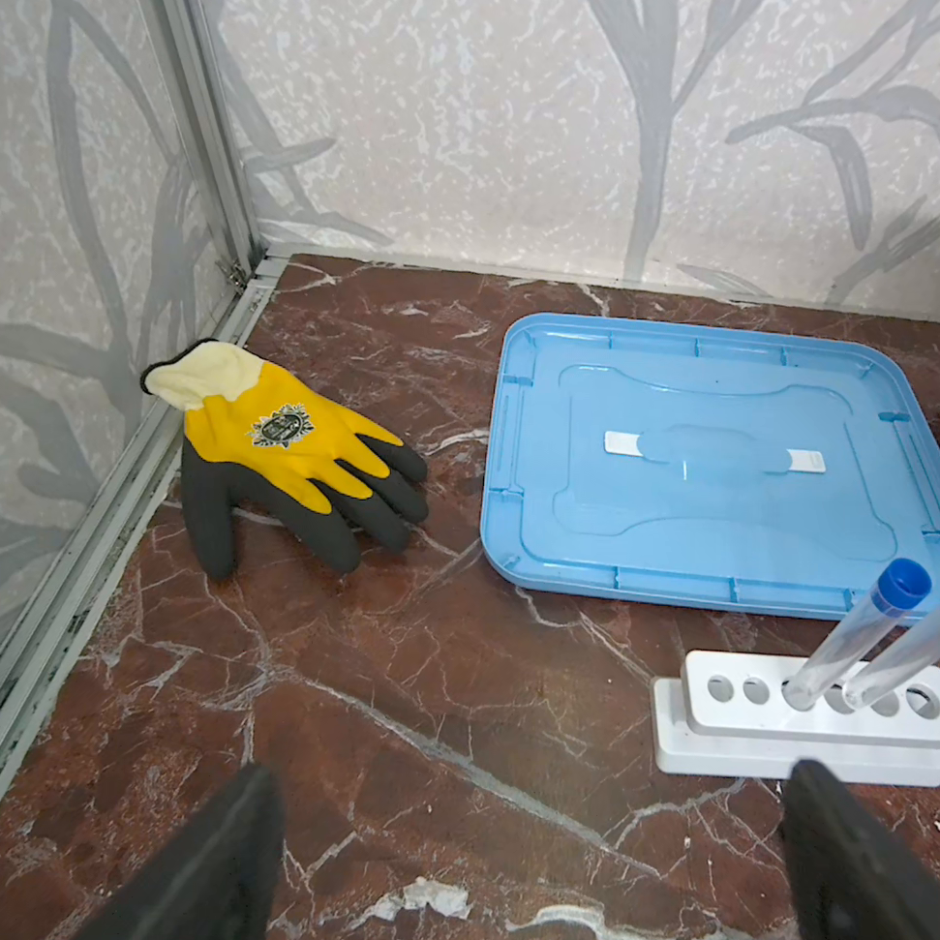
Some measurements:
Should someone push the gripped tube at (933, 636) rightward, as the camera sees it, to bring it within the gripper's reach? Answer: No
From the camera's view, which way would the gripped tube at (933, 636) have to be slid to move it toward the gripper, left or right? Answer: Left
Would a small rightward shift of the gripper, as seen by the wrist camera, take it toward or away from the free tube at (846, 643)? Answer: Toward
